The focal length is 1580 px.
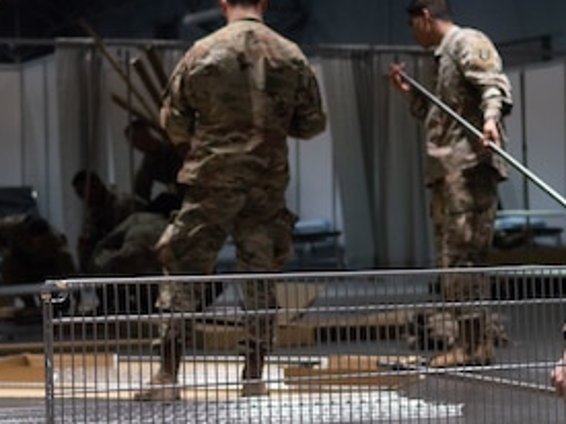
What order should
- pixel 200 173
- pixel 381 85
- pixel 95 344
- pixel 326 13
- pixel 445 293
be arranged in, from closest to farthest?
pixel 95 344
pixel 445 293
pixel 200 173
pixel 381 85
pixel 326 13

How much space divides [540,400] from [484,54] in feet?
15.4

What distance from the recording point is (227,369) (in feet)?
10.8

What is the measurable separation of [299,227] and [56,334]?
50.2 feet

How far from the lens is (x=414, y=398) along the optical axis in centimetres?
341

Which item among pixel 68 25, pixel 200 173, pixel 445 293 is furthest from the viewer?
pixel 68 25

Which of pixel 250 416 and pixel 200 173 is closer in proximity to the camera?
pixel 250 416

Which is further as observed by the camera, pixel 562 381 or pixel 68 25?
pixel 68 25

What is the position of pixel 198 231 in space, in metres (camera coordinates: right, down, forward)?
(-0.37, 0.09, 6.88)

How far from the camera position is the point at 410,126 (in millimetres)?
16161

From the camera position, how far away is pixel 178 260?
688 cm

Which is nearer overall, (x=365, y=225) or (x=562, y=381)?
(x=562, y=381)

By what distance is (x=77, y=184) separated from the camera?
1356cm

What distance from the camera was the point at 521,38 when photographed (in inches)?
876

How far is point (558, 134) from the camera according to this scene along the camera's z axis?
1732cm

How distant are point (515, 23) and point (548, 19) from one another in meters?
0.75

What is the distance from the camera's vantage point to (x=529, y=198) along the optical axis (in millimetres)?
19064

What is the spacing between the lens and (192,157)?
698 cm

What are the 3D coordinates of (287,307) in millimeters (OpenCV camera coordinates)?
(8, 192, 3175)

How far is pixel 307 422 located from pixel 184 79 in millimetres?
3903

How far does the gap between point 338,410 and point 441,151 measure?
497 centimetres

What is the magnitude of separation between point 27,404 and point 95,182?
18.7 feet

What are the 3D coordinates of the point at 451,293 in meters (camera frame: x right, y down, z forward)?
(0.39, 0.19, 3.62)
